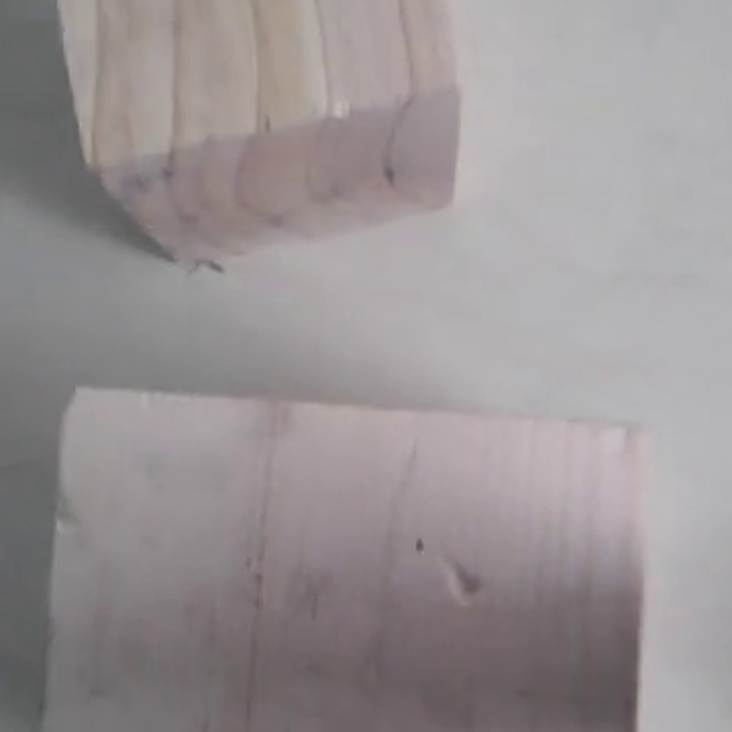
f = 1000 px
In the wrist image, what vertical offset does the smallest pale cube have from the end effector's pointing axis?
Up by 6.4 centimeters
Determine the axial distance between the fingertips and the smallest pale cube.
6.3 centimeters
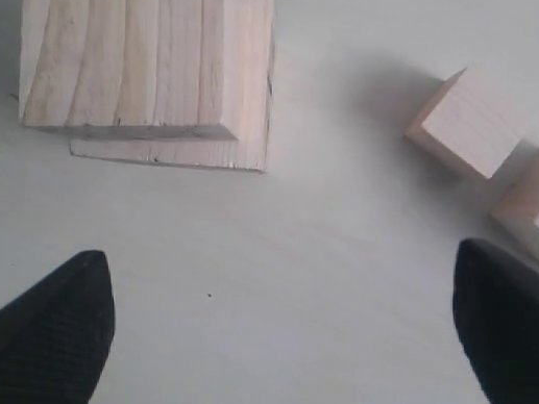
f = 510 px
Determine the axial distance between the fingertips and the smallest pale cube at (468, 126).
13.0 centimeters
